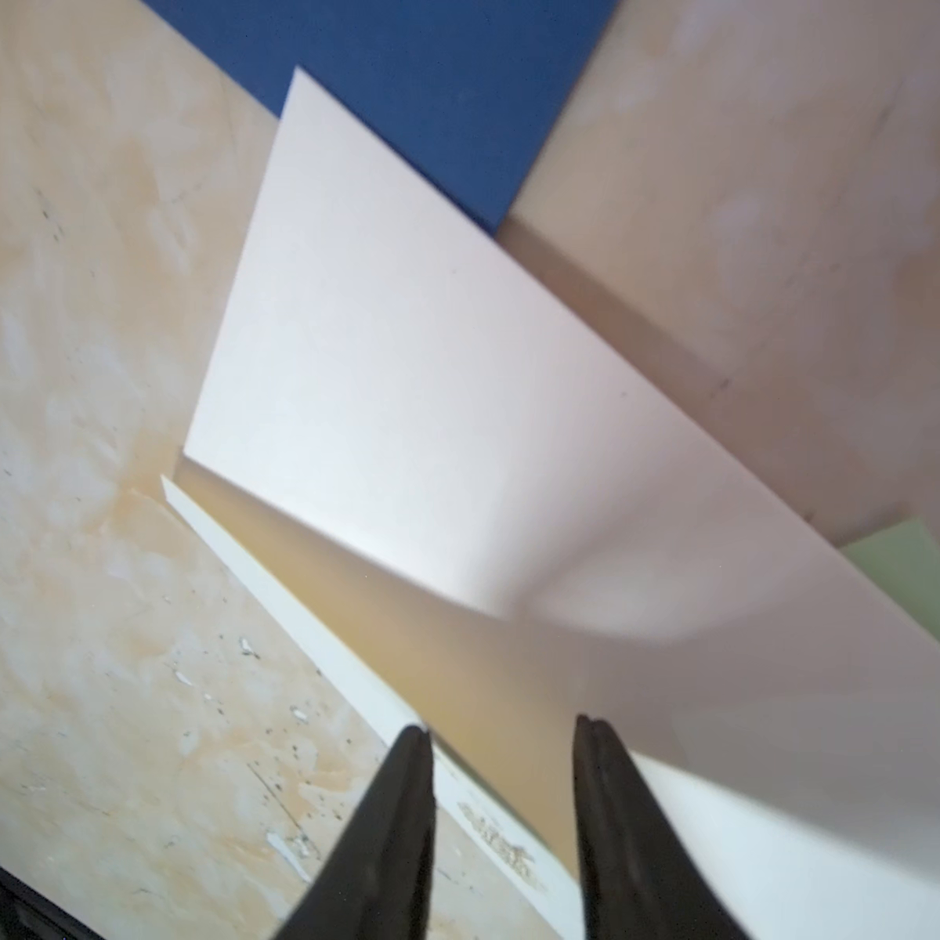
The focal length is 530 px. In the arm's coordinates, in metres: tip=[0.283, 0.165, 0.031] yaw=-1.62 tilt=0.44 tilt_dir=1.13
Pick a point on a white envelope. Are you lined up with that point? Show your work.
White envelope: pixel (421, 392)
Going straight down, the gripper lands at: (547, 673)
Gap right in the image ≈ -0.025 m
Gap up in the image ≈ 0.057 m
Image right, in the arm's axes = (cos(yaw), sin(yaw)) = (cos(-1.62), sin(-1.62)) = (-0.049, -0.999)
Image up, in the arm's axes = (-sin(yaw), cos(yaw)) = (0.999, -0.049)
Move = gap right · image right + gap up · image up = -0.025 · (-0.049, -0.999) + 0.057 · (0.999, -0.049) = (0.058, 0.022) m
New position = tip + move = (0.283, 0.165) + (0.058, 0.022) = (0.341, 0.187) m
Distance to move = √(0.058² + 0.022²) = 0.062 m
Lined up (within 0.02 m)? 0.062 ≥ 0.02, so no
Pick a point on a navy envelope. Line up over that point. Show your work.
Navy envelope: pixel (421, 91)
Going straight down, the gripper lands at: (547, 673)
Gap right in the image ≈ -0.022 m
Gap up in the image ≈ 0.104 m
Image right, in the arm's axes = (cos(yaw), sin(yaw)) = (cos(-1.62), sin(-1.62)) = (-0.049, -0.999)
Image up, in the arm's axes = (-sin(yaw), cos(yaw)) = (0.999, -0.049)
Move = gap right · image right + gap up · image up = -0.022 · (-0.049, -0.999) + 0.104 · (0.999, -0.049) = (0.105, 0.017) m
New position = tip + move = (0.283, 0.165) + (0.105, 0.017) = (0.388, 0.182) m
Distance to move = √(0.105² + 0.017²) = 0.106 m
Lined up to begin with (within 0.02 m)? 0.106 ≥ 0.02, so no
